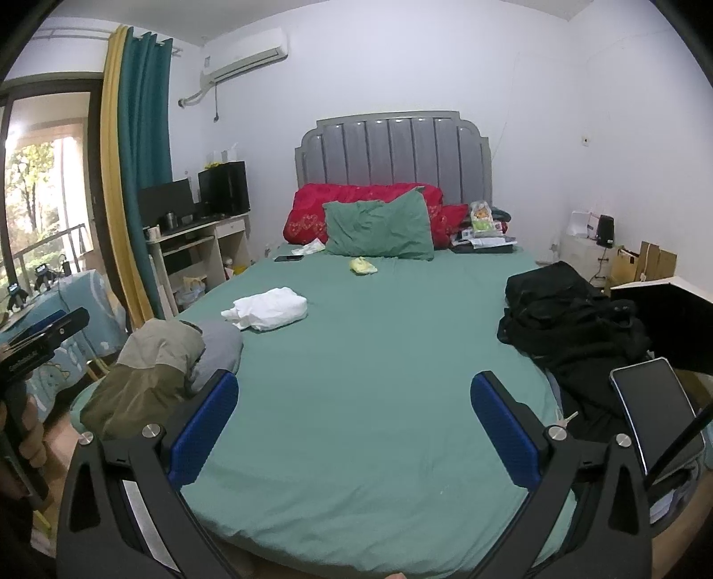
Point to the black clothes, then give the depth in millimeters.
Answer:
[571,321], 472 millimeters

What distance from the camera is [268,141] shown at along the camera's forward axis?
6.415ft

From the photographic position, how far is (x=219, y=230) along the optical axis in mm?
1880

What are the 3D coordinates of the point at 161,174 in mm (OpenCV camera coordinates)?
(-1552, -974, 1644)

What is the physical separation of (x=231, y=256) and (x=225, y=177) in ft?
2.311

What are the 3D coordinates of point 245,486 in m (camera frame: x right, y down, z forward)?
(-0.174, 0.305, 0.336)

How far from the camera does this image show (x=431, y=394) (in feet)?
1.677

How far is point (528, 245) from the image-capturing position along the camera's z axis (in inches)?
76.36

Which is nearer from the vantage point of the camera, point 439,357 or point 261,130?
point 439,357

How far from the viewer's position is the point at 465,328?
2.351 feet

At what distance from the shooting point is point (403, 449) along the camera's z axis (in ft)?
1.311

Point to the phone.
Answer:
[655, 414]

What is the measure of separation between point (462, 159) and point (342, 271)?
131.5 cm

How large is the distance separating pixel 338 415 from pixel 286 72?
2.455 metres

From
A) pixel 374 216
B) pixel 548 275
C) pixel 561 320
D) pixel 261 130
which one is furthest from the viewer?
pixel 261 130

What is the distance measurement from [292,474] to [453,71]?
2427 mm

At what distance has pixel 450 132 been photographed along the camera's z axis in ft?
5.422

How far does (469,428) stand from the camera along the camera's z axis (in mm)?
415

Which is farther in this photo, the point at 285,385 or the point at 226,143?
the point at 226,143
